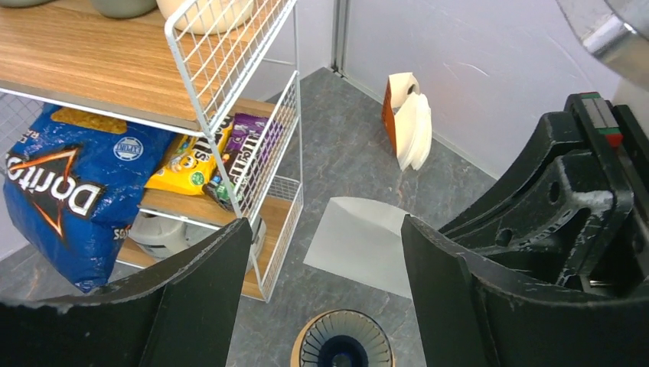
1. Is the filter at pixel (x=341, y=340) to the gripper's left or to its right?
right
